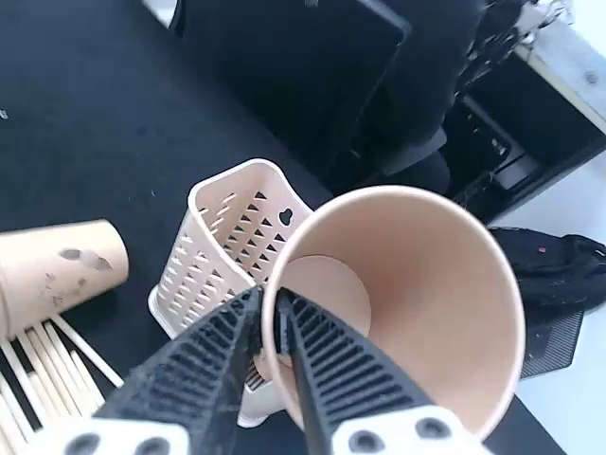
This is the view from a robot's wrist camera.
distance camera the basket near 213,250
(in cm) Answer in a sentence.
The basket near 213,250 sits 26.2cm from the camera.

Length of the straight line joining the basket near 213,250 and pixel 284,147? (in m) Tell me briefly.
Straight-line distance, the basket near 213,250 to pixel 284,147: 0.294m.

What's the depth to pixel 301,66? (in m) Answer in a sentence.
The camera is separated from pixel 301,66 by 0.563m.

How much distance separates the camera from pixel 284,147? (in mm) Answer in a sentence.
The z-distance from the camera to pixel 284,147 is 532mm.

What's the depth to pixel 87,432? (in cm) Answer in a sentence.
The z-distance from the camera to pixel 87,432 is 7.6cm.

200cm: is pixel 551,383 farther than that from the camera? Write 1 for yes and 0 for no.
0

